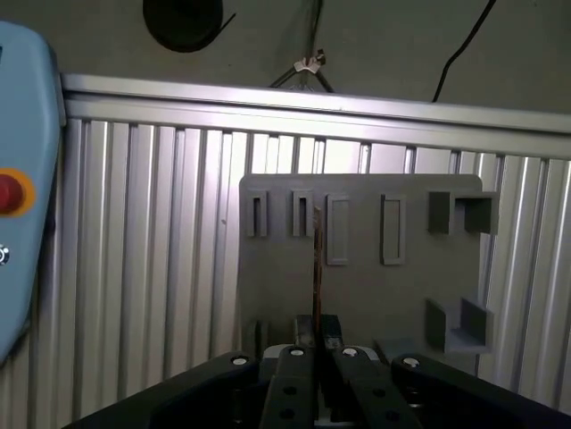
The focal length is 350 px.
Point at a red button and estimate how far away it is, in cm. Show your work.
Pixel: (11, 188)
Endpoints: (12, 177), (12, 211)
Apparent span = 211 − 177 = 34 px
Real span ≈ 2.5 cm
Distance from the camera = focal length × real span ÷ apparent span = 350 × 2.5 ÷ 34 = 25.7 cm
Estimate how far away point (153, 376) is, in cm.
31.2
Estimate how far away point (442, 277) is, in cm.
30.3
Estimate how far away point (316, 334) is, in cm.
14.4
